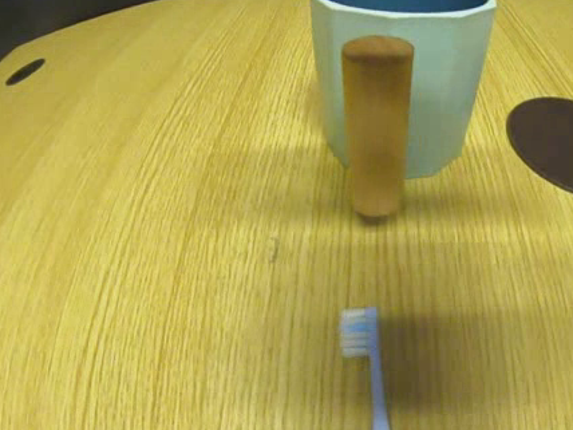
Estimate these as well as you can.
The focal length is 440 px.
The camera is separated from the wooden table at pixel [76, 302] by 8 inches.
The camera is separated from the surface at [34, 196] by 10 inches.
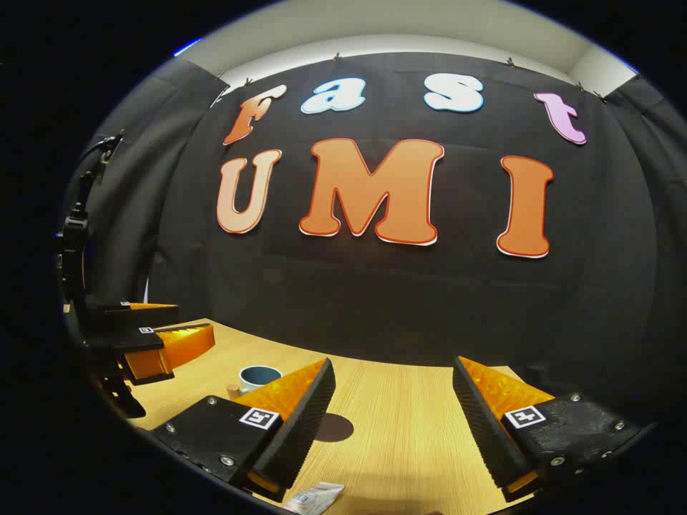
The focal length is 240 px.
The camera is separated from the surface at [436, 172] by 18 inches.
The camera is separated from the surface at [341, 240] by 22 inches.
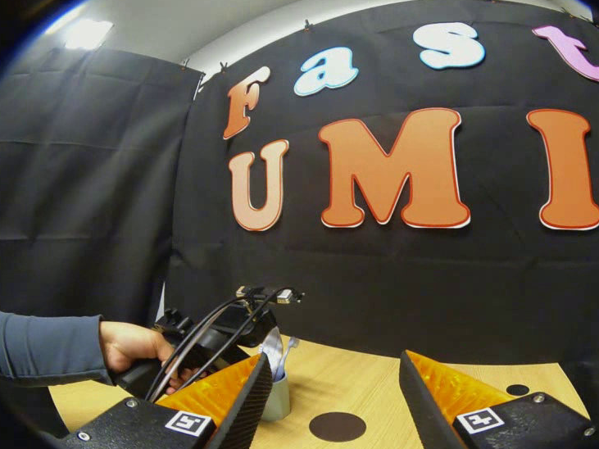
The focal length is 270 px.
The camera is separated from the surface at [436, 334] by 19 inches.
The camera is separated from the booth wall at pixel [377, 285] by 22 inches.
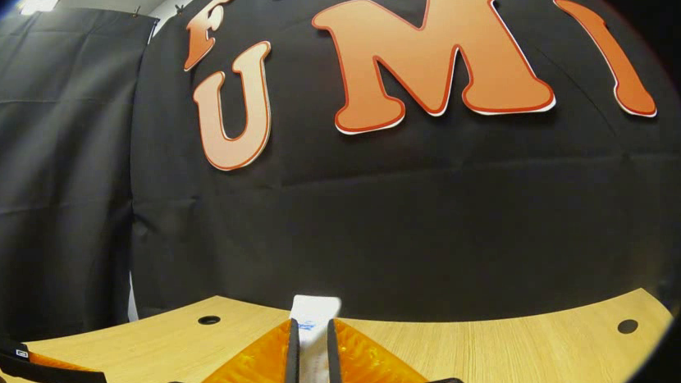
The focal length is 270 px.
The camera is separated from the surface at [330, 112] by 16 inches.
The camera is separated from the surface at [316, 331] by 5 inches.
